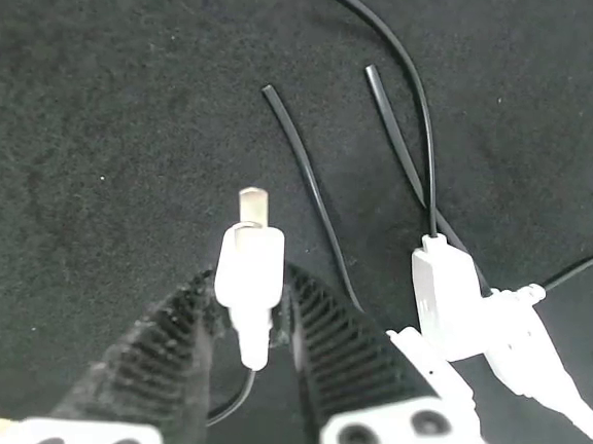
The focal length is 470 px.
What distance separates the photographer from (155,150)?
18.6cm

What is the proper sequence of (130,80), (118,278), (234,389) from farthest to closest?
1. (234,389)
2. (118,278)
3. (130,80)

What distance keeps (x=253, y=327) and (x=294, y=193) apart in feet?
0.287

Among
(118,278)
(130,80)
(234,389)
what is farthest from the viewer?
(234,389)

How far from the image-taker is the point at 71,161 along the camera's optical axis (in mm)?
180

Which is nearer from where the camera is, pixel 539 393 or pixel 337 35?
pixel 337 35

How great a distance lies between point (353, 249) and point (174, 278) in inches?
3.23

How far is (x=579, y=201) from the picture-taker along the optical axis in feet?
0.778

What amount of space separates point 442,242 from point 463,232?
0.023 meters

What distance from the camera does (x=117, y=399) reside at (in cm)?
8.6

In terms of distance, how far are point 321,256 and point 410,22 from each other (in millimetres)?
107

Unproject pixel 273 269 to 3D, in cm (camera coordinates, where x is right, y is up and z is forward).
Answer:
(-0.6, -1.3, 12.6)

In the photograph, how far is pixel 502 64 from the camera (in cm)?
20.7

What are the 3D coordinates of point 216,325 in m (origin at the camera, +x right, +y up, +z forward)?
(-0.021, -0.027, 0.122)

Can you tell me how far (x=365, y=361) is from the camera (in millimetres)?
97

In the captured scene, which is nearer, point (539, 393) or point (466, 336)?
point (466, 336)

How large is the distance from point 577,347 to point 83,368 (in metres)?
0.256

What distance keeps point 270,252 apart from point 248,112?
0.083 meters

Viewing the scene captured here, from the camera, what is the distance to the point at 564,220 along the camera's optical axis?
0.239 m

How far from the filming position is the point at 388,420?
0.081m

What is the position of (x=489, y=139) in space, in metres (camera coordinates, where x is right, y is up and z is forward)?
(0.088, 0.038, 0.216)

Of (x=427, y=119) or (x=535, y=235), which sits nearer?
(x=427, y=119)

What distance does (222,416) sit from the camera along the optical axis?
226 millimetres
